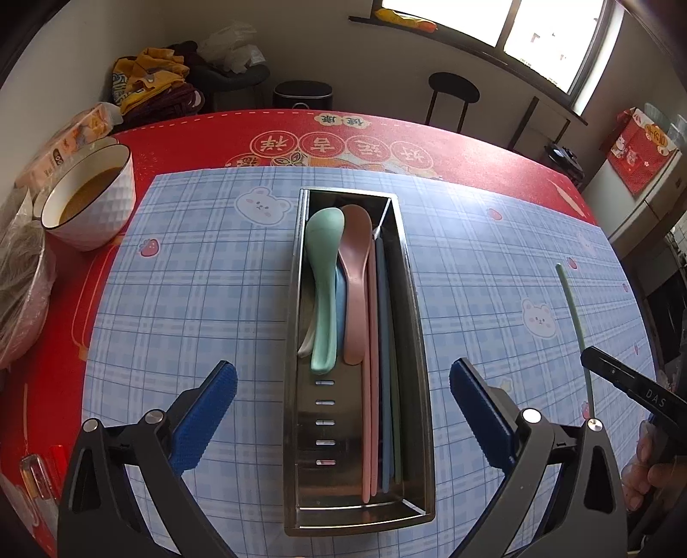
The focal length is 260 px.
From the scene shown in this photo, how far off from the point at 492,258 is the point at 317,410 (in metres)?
0.264

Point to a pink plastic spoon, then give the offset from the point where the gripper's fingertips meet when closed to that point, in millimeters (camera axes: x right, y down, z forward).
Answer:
(357,274), offset (14, -44, 93)

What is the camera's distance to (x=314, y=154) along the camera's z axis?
0.341m

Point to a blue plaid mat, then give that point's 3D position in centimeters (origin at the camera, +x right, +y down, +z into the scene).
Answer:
(193, 279), at (-13.8, -0.6, 22.0)

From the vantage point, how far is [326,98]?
800 millimetres

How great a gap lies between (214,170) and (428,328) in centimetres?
32.2

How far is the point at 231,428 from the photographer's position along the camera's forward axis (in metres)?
0.165

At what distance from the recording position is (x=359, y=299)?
210mm

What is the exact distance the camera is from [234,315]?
210mm

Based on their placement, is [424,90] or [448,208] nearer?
[448,208]

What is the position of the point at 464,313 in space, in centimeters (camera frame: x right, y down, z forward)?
(12.3, 2.8, 24.3)

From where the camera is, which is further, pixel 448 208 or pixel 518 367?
pixel 448 208

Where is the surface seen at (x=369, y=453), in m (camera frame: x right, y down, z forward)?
(0.020, 0.124, 0.167)

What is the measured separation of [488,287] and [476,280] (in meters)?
0.018

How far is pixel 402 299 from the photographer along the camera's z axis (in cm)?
20.9

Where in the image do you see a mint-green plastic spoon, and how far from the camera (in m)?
(322, 274), 0.205 m

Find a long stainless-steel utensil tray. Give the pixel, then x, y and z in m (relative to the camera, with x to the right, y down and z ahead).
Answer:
(414,309), at (0.055, 0.018, 0.192)

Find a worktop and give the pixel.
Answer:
(493, 163)

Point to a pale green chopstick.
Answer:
(573, 309)

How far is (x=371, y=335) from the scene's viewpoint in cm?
21.0

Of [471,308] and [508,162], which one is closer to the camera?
[471,308]

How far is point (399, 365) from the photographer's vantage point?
7.88 inches

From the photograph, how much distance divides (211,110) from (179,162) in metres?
0.628
